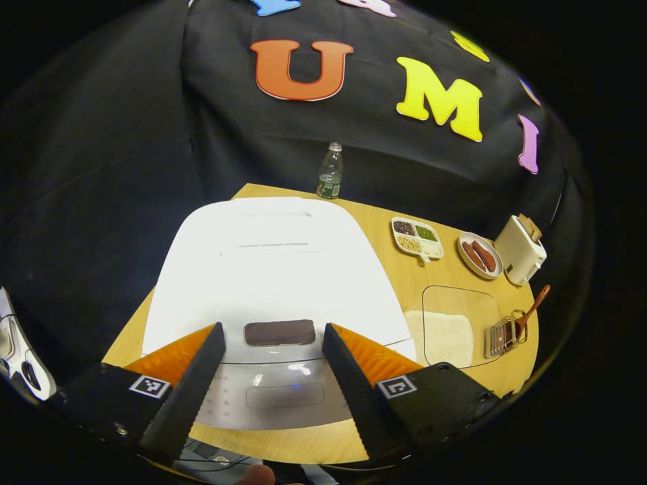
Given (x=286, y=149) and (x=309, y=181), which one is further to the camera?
(x=309, y=181)

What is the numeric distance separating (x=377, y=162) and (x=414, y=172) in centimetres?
13.1

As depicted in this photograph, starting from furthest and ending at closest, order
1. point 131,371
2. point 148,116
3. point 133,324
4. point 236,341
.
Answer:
point 148,116 → point 133,324 → point 236,341 → point 131,371

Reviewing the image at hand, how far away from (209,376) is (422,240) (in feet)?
1.784

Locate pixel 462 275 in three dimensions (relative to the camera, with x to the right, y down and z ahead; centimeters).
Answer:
(35.9, 8.9, 45.5)

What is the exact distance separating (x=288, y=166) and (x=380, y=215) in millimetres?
327

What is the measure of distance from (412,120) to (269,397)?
2.429 ft

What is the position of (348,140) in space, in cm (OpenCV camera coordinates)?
(8.7, -34.0, 57.0)

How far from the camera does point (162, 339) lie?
12.3 centimetres

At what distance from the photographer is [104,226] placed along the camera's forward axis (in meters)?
0.370

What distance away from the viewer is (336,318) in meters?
0.177

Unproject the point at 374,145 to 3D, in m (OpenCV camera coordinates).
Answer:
(0.167, -0.327, 0.574)

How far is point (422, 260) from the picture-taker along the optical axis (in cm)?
47.5

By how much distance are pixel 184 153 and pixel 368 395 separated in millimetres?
792

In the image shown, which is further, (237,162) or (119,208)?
(237,162)

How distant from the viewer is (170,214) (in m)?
0.600

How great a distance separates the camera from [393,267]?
44.4 centimetres

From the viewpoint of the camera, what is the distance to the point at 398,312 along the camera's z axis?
0.187 m

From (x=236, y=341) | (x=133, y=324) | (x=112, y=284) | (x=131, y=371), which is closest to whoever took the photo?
(x=131, y=371)

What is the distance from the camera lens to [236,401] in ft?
0.345

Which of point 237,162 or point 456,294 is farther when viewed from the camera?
point 237,162

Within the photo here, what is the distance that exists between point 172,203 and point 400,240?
72.4cm

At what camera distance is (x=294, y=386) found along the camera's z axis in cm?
12.5
